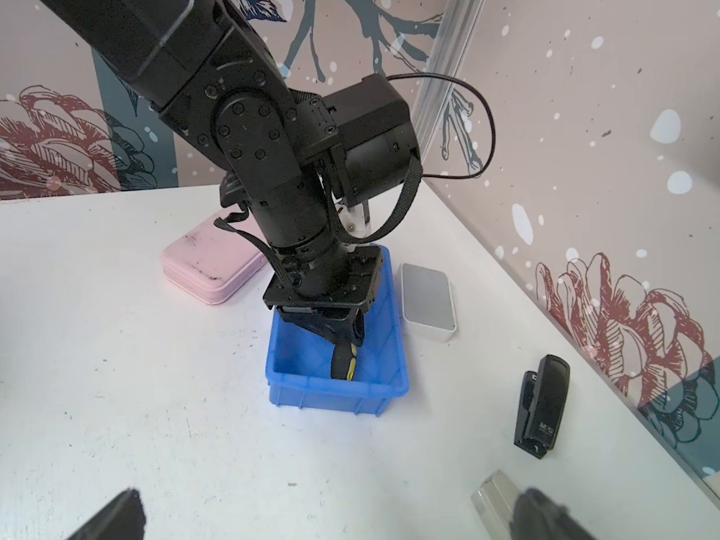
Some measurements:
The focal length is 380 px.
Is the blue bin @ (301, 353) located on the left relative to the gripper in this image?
yes

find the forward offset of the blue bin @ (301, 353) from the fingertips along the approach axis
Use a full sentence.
The blue bin @ (301, 353) lies ahead of the gripper tips, along the gripper axis, by 284 millimetres.

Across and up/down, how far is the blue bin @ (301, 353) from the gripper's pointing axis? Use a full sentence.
The sideways and vertical offset from the gripper's axis to the blue bin @ (301, 353) is 34 millimetres to the left and 151 millimetres down.

